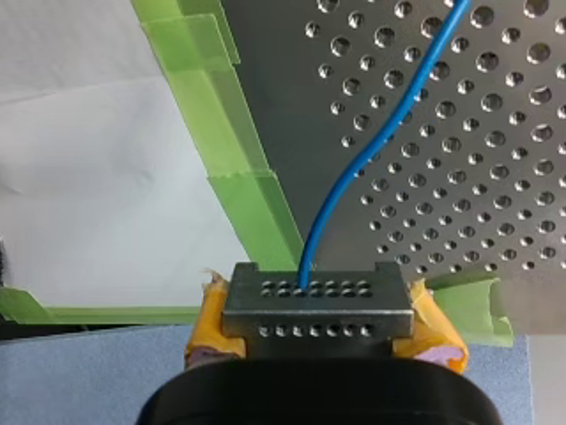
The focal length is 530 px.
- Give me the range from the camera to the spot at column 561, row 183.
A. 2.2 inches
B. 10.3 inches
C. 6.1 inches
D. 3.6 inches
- B
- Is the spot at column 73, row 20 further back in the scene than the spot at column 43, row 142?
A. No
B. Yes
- A
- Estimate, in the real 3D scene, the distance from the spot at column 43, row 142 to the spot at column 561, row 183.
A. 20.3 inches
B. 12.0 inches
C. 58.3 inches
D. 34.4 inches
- B
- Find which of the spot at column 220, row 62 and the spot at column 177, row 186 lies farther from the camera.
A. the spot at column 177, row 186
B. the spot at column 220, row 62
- A
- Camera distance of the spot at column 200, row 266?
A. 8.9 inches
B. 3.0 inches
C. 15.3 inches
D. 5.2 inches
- C
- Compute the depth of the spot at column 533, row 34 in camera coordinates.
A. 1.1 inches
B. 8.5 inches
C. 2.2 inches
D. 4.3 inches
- B
